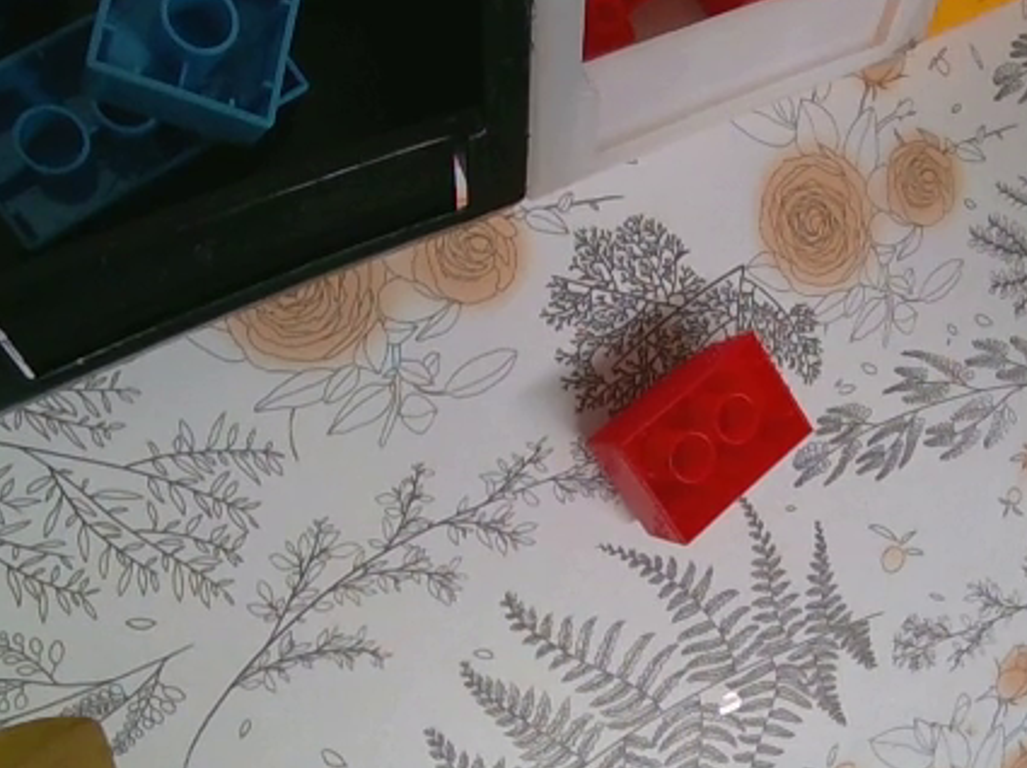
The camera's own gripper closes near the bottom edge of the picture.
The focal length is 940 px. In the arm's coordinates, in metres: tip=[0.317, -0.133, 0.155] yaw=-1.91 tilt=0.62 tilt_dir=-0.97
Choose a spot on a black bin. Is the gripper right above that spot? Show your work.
Black bin: pixel (242, 240)
Where the gripper would land: (350, 578)
Offset right in the picture: about -0.026 m
Offset up in the picture: about 0.069 m
Picture right, in the arm's axes = (cos(yaw), sin(yaw)) = (cos(-1.91), sin(-1.91)) = (-0.333, -0.943)
Picture up, in the arm's axes = (-sin(yaw), cos(yaw)) = (0.943, -0.333)
Move = offset right * picture right + offset up * picture up = -0.026 * (-0.333, -0.943) + 0.069 * (0.943, -0.333) = (0.074, 0.002) m
New position = tip + move = (0.317, -0.133) + (0.074, 0.002) = (0.391, -0.131) m
Length of the move = sqrt(0.074^2 + 0.002^2) = 0.074 m
Lined up (within 0.02 m)? 0.074 >= 0.02, so no
